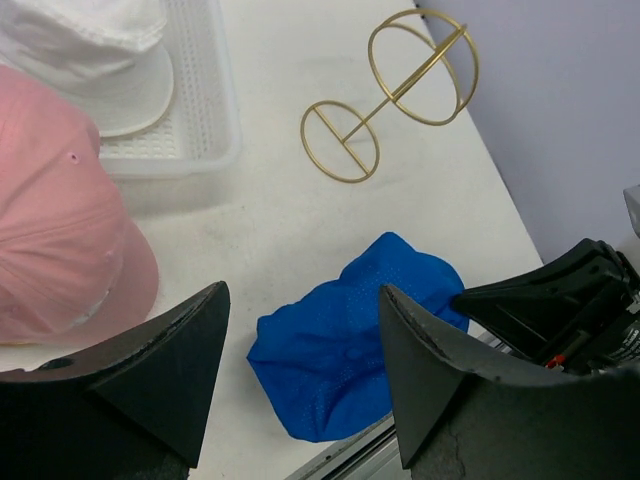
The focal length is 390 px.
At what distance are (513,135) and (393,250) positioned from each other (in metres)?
0.654

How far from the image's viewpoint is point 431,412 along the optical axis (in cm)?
8.1

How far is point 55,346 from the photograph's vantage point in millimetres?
371

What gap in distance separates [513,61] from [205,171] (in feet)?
2.318

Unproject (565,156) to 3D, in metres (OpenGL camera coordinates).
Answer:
(0.483, 0.172, -0.760)

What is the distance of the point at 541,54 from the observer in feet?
2.435

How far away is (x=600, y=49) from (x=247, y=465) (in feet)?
2.762

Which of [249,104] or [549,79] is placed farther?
[549,79]

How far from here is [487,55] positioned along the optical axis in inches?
32.41

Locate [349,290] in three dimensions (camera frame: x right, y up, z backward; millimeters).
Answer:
(26, -38, -325)

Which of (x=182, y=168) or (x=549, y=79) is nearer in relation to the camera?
(x=182, y=168)

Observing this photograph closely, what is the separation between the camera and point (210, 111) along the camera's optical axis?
1.478 ft

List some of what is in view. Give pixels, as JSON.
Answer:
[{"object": "white mesh basket", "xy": [215, 110]}]

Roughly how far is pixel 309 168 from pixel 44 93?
0.381 meters

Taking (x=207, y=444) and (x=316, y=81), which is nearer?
(x=207, y=444)

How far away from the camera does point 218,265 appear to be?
475mm

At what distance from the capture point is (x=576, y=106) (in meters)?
0.720

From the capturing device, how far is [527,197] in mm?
844
